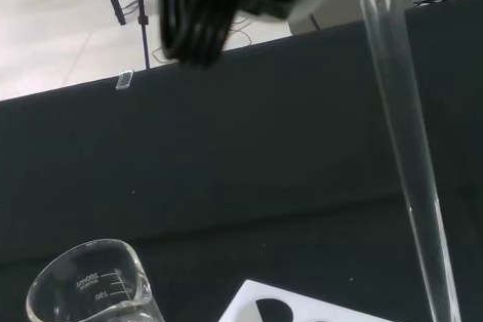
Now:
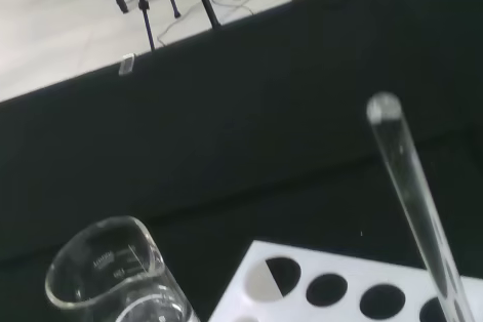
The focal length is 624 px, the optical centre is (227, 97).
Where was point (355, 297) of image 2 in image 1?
out of view
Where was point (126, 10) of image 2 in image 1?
[124, 22]
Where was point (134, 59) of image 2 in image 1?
[132, 75]
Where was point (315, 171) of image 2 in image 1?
[308, 210]
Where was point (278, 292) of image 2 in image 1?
out of view
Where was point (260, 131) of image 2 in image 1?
[255, 163]
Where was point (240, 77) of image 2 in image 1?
[238, 105]
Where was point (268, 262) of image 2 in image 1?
[258, 302]
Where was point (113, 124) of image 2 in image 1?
[105, 139]
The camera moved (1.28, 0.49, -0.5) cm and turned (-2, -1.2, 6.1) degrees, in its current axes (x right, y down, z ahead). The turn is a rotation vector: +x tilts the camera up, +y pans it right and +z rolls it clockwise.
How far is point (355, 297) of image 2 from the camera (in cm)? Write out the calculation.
Match in image 1: out of view, so can't triangulate
Depth ≈ 30.4 cm
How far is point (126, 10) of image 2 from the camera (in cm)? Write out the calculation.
Match in image 1: (124, 22)
Lens distortion: small
Corrected for the turn = (124, 22) rotated by (2, 1.2, -6.1) degrees = (128, 11)
Parallax in x = 128 − 126 = 2 px, too small to triangulate
Depth ≈ 324.8 cm
